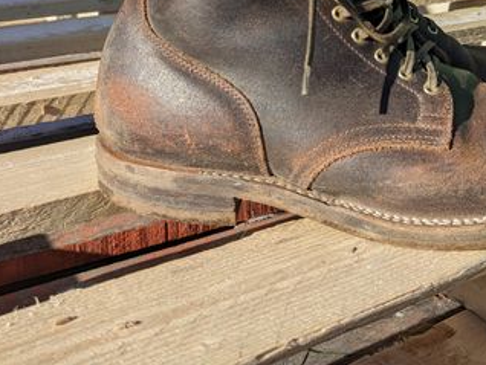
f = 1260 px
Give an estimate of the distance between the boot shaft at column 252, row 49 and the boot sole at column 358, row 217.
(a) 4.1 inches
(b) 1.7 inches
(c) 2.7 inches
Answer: a
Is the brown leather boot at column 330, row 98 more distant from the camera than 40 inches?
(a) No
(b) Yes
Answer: a
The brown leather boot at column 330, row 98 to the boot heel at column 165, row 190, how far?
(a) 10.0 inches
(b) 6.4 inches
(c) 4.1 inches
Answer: c
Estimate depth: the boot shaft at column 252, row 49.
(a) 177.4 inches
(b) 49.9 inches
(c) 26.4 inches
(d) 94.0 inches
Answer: c
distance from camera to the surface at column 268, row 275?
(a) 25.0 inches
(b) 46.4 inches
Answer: a
